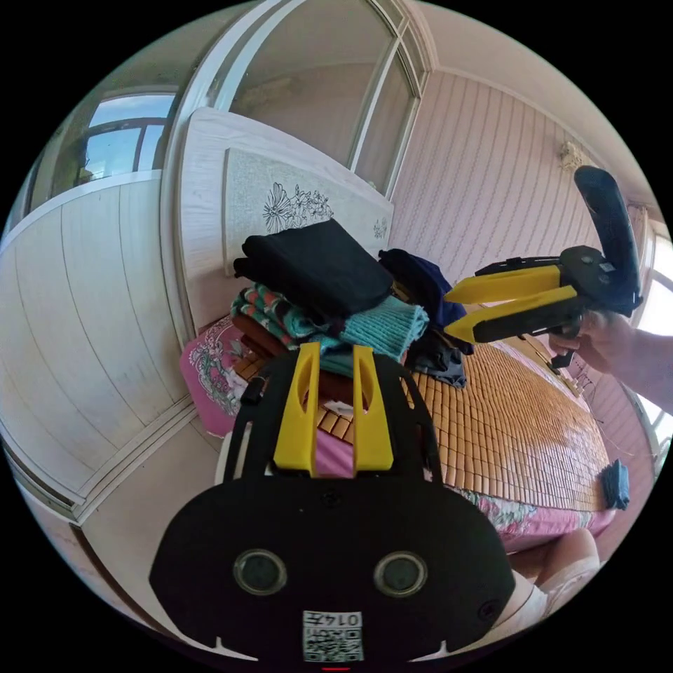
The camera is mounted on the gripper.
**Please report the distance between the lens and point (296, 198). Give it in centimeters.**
59 cm.

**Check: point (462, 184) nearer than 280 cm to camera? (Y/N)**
Y.

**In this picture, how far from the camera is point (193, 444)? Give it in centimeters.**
68 cm.

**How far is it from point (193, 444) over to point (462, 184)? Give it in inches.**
113 in.

